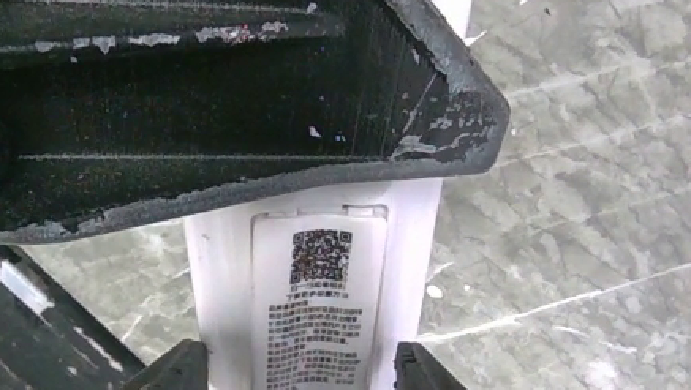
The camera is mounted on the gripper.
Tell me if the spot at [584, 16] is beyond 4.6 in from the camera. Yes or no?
Yes.
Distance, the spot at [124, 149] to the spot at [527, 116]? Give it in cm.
Approximately 23.5 cm.
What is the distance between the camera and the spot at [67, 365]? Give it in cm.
Approximately 32.7 cm.
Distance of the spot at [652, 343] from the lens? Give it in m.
Approximately 0.343 m.
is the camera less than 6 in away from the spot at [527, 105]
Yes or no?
No.
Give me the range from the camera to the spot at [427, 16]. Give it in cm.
Approximately 9.4 cm.
